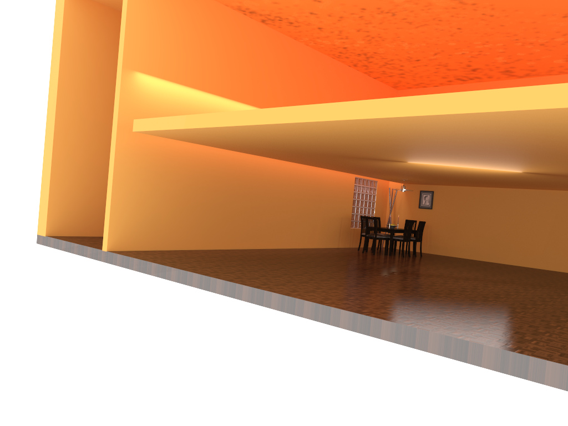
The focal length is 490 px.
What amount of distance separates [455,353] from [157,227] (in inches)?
206

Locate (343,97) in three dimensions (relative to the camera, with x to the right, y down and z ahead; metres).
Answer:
(1.36, -2.64, 11.23)

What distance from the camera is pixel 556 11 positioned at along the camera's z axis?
24.6 ft

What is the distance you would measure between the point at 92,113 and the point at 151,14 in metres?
2.43

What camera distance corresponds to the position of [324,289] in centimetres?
545

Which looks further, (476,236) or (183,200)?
(476,236)

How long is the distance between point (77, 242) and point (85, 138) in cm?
205

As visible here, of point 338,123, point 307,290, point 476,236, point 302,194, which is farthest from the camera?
point 476,236

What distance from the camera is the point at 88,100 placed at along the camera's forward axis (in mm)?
8790

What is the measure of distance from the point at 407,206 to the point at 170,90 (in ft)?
23.9

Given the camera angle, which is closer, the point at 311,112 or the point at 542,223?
the point at 311,112

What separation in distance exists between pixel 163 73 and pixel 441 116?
4963mm

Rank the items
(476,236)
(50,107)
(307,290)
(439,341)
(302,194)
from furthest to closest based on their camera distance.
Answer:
(476,236)
(302,194)
(50,107)
(307,290)
(439,341)

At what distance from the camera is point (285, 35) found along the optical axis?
9.61 m

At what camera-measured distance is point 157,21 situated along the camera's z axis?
7425 millimetres

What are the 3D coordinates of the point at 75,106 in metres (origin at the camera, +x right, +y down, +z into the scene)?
(-3.66, -1.86, 8.62)

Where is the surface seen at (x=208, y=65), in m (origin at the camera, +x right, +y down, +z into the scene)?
(-1.26, -2.46, 8.23)

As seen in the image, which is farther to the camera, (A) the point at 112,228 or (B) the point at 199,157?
(B) the point at 199,157

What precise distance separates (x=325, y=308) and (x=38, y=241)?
619 cm

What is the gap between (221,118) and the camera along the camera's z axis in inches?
220

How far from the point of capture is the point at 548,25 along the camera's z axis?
8.05m

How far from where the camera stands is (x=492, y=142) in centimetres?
504

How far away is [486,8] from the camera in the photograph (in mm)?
7605
